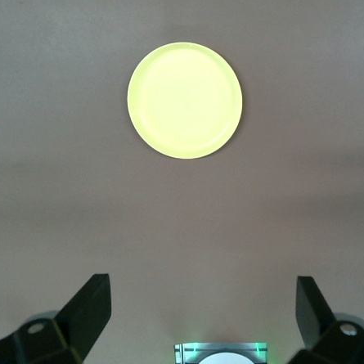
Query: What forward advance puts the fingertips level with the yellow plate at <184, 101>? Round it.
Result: 38 cm
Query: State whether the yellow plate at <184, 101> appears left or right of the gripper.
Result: Left
